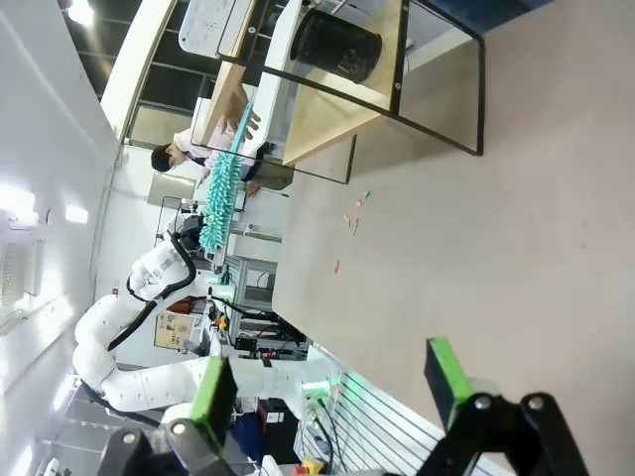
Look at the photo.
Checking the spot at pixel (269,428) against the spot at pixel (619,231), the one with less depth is the spot at pixel (619,231).
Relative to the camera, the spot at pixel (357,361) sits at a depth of 653 mm.
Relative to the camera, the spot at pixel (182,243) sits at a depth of 1021 mm.
